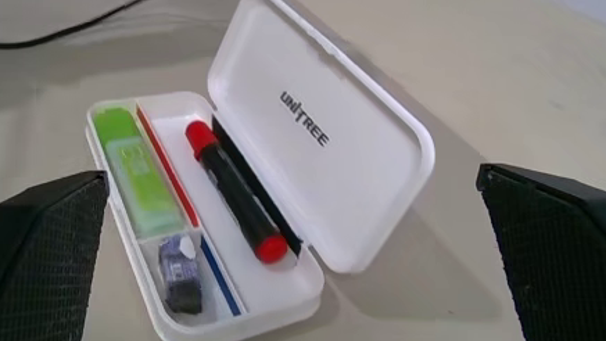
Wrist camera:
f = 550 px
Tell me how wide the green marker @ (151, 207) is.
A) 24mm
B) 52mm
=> A)
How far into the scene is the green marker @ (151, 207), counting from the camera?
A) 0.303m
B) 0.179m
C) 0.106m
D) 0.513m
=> A)
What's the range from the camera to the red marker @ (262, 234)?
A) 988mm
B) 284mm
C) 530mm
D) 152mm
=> B)
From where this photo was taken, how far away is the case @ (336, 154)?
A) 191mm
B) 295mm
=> B)
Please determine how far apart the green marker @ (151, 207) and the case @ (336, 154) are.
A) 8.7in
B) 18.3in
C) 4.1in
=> C)
